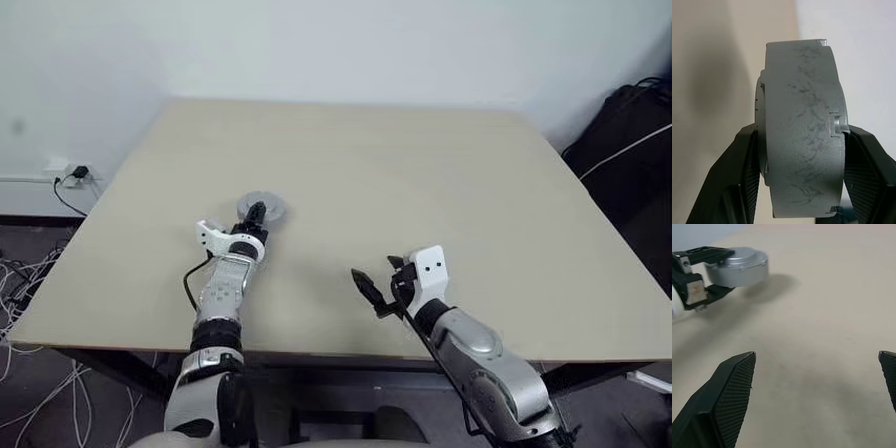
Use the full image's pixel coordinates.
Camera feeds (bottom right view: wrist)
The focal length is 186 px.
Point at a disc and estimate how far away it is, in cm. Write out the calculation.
Position in the image: (739, 265)
Edges: (705, 268), (768, 265)
Apparent size = sqrt((768 - 705)**2 + (268 - 265)**2) = 63 px
Real size ~ 9.3 cm
Depth = focal length * real size / apparent size = 186 * 9.3 / 63 = 27.5 cm
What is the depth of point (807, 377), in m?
0.197
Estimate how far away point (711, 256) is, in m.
0.247
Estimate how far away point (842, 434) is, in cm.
14.2
